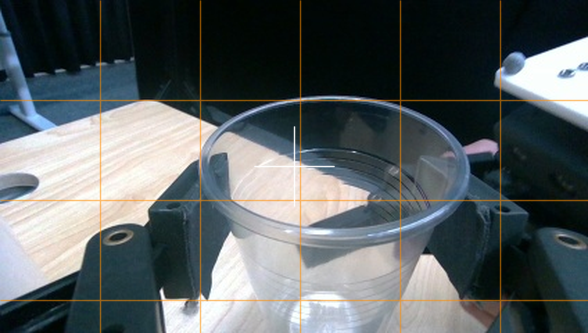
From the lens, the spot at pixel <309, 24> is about 95.3 cm away.
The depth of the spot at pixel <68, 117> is 149.6 cm.
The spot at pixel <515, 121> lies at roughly 13.1 cm from the camera.
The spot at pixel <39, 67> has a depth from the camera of 180.5 cm.
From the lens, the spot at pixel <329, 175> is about 12.5 cm away.
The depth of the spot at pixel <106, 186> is 32.6 cm.
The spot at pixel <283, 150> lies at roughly 11.3 cm from the camera.
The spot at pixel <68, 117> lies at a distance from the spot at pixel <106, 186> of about 151.6 cm.
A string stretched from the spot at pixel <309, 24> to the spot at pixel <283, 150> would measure 95.3 cm.
